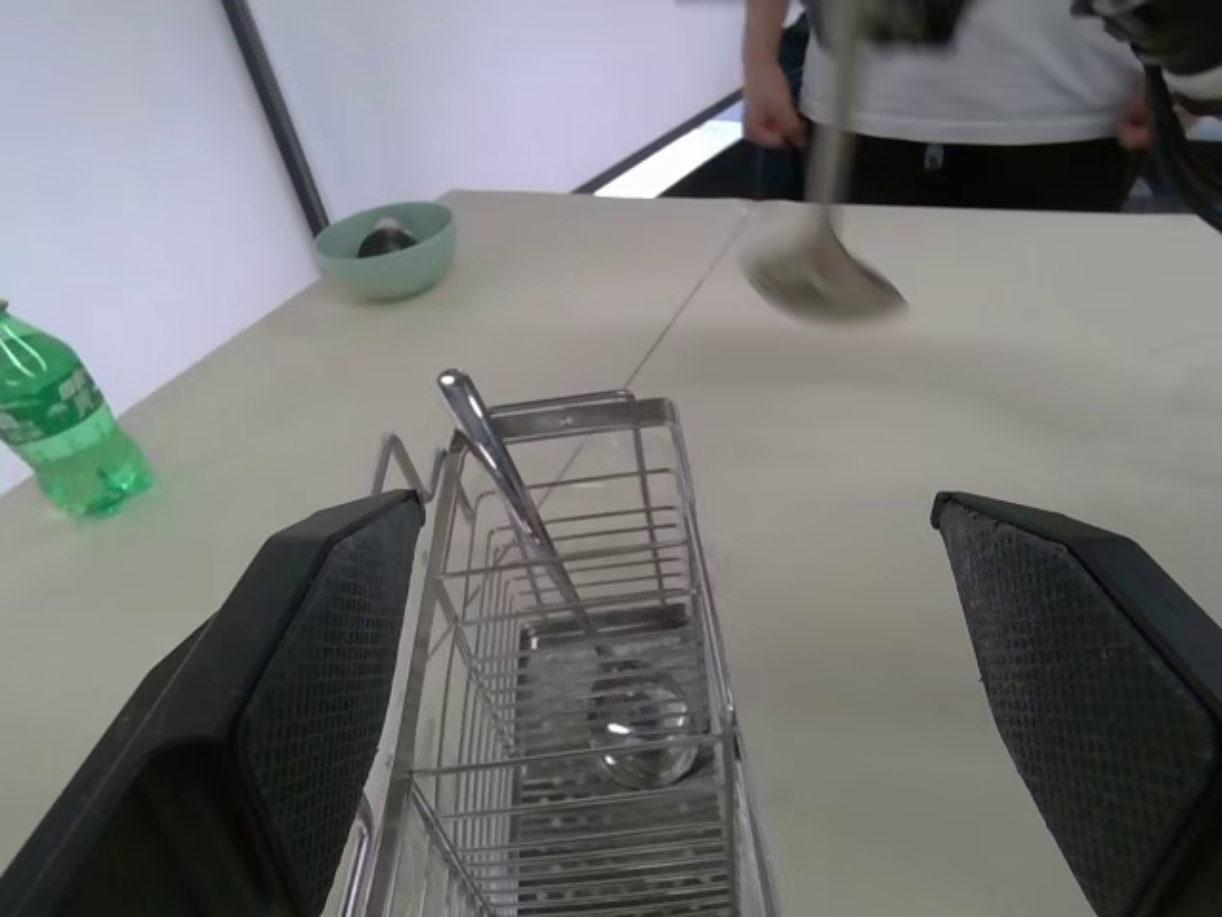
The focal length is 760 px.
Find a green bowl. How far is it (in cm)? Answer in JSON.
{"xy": [396, 281], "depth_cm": 68.2}
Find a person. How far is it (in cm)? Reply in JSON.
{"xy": [955, 98], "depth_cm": 83.8}
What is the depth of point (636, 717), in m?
0.300
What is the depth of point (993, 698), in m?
0.089
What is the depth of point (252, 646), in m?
0.062
